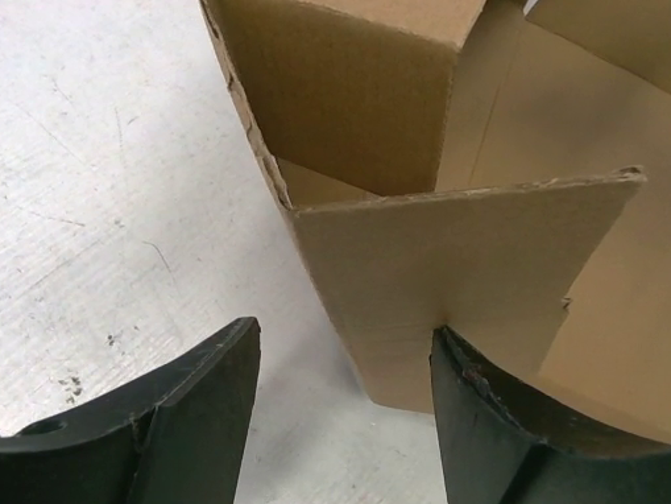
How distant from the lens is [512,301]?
133mm

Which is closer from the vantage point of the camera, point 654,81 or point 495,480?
point 495,480

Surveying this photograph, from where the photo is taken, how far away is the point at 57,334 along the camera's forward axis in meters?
0.238

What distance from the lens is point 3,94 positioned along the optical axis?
0.270m

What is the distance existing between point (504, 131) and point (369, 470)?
8.69 inches

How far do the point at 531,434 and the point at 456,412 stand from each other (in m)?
0.033

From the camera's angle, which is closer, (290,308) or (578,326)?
(290,308)

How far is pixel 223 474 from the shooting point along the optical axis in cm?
11.3

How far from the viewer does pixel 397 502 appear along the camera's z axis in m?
0.244

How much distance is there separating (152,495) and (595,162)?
341 millimetres

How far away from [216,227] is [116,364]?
0.082 meters

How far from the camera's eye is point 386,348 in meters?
0.167

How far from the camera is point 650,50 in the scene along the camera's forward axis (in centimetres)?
35.3

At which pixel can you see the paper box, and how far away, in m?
(468, 263), 0.116 m

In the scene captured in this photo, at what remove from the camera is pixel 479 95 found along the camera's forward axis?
0.336 m

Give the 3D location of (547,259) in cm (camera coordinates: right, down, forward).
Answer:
(4.8, 0.2, 11.4)

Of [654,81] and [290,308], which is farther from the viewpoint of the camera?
[654,81]

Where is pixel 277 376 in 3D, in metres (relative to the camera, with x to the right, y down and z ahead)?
(-0.028, 0.061, 0.252)
